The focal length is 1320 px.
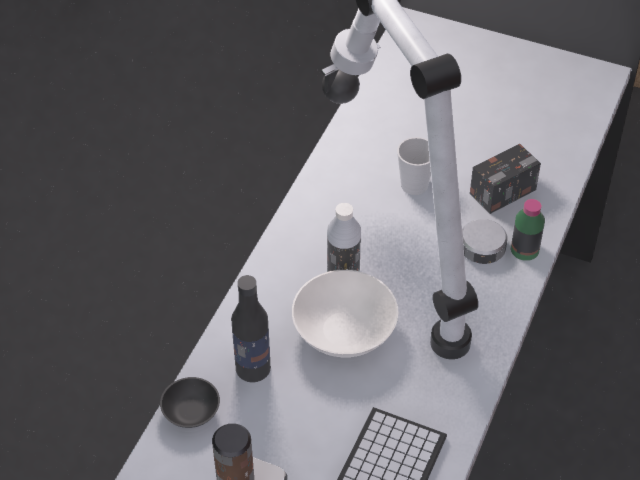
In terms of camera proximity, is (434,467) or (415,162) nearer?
(434,467)

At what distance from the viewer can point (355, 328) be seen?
229.1 cm

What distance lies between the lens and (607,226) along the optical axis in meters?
3.279

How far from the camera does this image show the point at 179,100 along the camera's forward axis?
3.581 meters

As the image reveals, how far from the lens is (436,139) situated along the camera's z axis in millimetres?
1985

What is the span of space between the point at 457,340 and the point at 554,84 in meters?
0.720

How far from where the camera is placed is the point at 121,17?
3.809 m

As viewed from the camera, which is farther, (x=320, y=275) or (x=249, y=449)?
(x=320, y=275)

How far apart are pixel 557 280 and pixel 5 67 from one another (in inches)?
64.40

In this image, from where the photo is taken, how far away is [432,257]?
240.0cm

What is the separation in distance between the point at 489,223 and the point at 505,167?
0.116m

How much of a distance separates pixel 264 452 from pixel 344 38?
27.80 inches

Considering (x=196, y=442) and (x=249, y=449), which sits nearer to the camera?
(x=249, y=449)

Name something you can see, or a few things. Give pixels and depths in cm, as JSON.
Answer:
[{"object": "bottle", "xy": [528, 231], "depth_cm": 233.4}, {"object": "box", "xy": [504, 178], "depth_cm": 242.5}]

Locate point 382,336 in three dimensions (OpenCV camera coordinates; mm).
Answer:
(107, 165, 2255)

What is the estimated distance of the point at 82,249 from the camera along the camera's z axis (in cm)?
323.6

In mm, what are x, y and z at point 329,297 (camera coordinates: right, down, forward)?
(17, 101, 2318)

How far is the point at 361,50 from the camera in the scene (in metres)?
2.217
